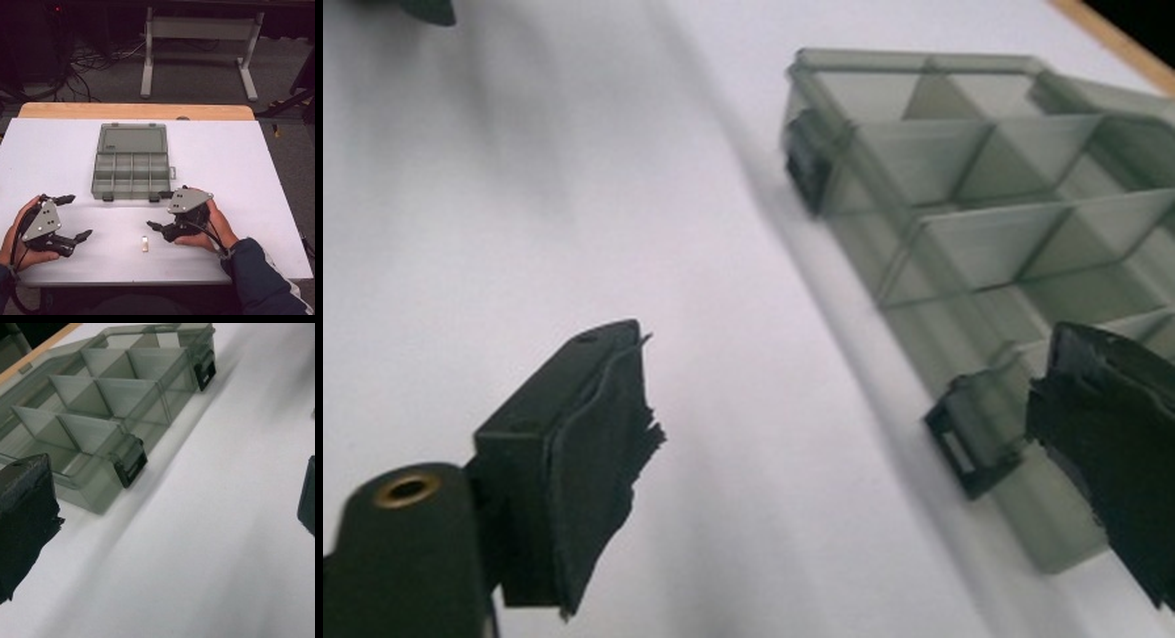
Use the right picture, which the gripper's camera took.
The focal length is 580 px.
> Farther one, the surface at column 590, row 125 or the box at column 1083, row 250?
I think the surface at column 590, row 125.
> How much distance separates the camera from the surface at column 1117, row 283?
The depth is 17.8 centimetres.
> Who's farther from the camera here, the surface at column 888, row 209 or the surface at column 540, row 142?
That would be the surface at column 540, row 142.
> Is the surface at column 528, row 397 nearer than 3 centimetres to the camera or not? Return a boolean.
false
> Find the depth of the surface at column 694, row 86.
The surface at column 694, row 86 sits about 27.3 centimetres away.
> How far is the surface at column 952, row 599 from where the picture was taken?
It's 14.1 centimetres away.
